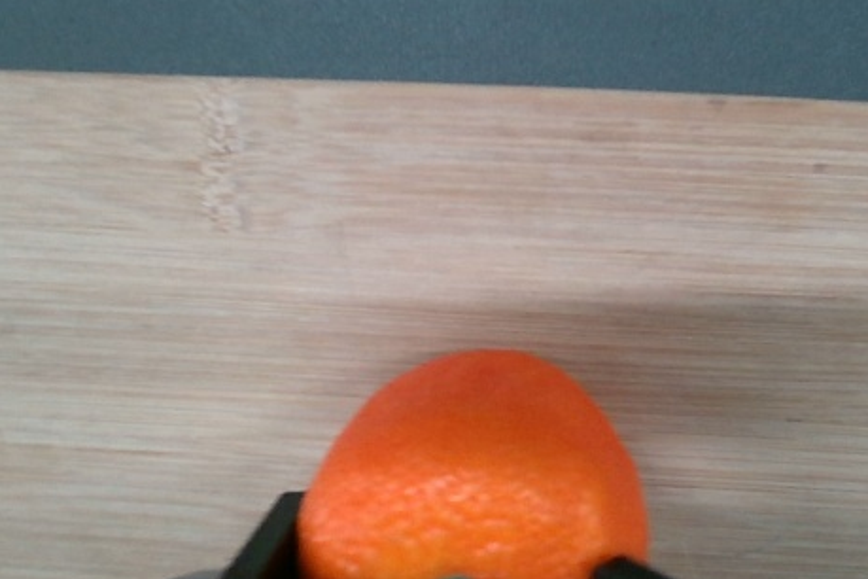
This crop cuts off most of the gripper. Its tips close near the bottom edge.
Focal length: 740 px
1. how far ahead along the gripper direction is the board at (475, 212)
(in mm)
8 millimeters.
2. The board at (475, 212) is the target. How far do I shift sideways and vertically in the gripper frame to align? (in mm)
Right by 1 millimeter, up by 76 millimeters.
